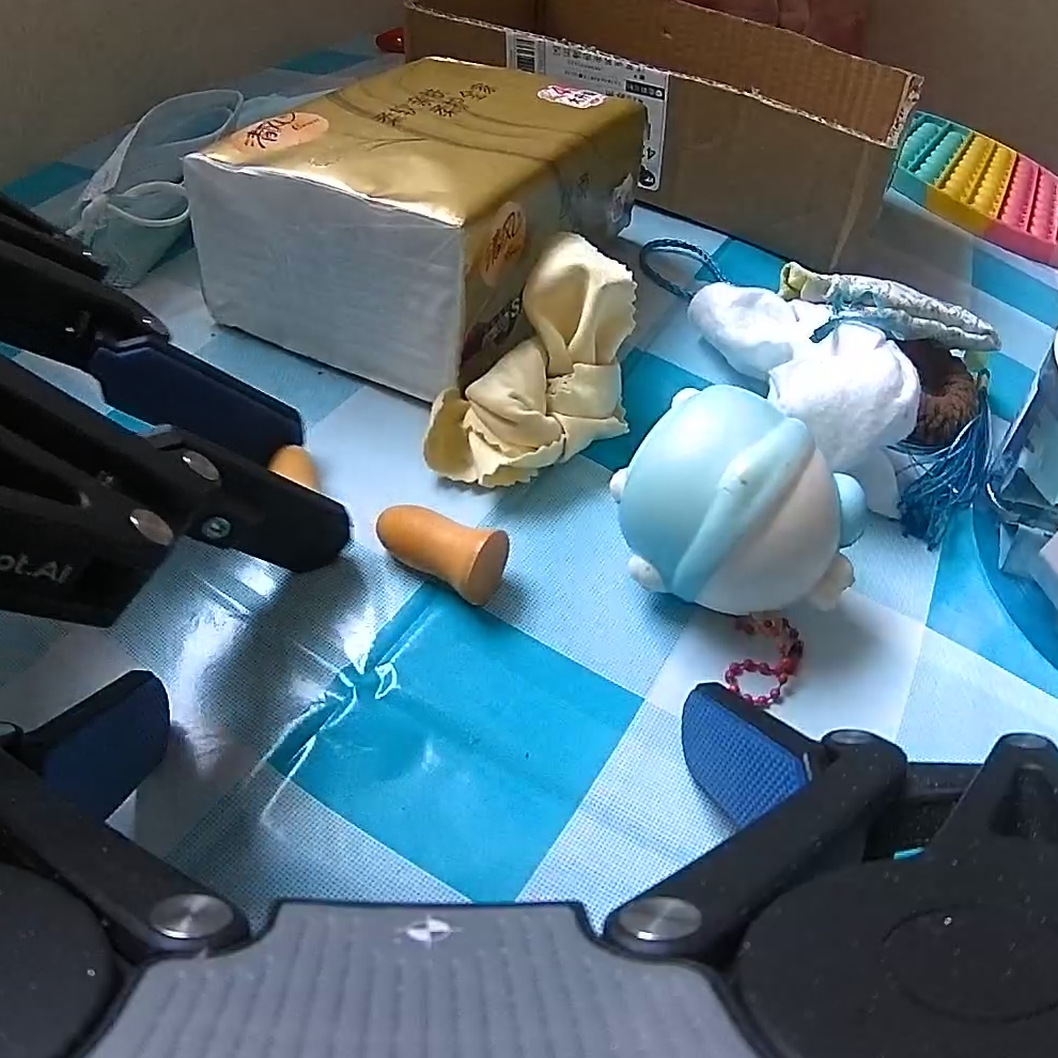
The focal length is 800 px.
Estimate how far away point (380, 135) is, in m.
0.211
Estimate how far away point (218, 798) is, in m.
0.142
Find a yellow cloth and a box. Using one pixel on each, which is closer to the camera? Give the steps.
Yellow cloth: pixel (547, 399), depth ≈ 19.5 cm
Box: pixel (773, 142), depth ≈ 26.2 cm
Comparison: 19.5 < 26.2
Answer: yellow cloth
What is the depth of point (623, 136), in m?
0.246
